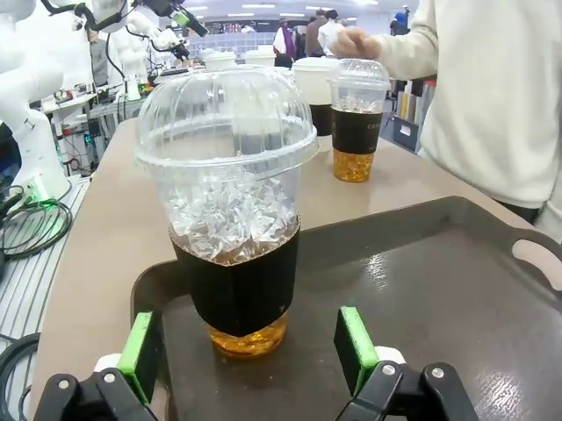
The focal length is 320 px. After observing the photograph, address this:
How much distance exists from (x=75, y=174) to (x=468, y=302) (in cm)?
331.7

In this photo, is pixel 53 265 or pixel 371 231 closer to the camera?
pixel 371 231

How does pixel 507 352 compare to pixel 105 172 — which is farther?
pixel 105 172

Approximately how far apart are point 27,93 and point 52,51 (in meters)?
1.792

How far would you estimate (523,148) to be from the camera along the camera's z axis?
440mm

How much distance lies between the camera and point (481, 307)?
23.6 centimetres

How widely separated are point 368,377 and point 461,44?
63.2 cm

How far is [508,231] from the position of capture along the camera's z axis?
299 millimetres

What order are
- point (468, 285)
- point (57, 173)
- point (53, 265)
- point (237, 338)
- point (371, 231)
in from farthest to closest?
point (57, 173)
point (53, 265)
point (371, 231)
point (468, 285)
point (237, 338)

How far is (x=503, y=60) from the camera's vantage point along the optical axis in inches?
16.22

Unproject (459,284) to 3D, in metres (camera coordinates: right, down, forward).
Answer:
(0.168, 0.063, 0.263)

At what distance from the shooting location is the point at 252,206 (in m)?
0.141

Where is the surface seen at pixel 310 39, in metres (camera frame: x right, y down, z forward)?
(0.519, -3.203, 5.061)

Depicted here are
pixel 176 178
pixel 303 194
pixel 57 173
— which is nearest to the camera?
pixel 176 178

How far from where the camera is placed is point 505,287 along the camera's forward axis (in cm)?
25.3

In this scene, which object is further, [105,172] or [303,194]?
[105,172]

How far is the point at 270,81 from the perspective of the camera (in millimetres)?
131

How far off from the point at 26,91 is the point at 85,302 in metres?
0.686

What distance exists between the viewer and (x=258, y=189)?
5.43 inches

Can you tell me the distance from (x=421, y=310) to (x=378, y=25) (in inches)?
271.46

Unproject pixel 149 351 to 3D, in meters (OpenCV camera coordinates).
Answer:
(-0.048, 0.049, 0.103)

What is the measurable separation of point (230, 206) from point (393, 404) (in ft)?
0.331

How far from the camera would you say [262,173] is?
0.430 ft
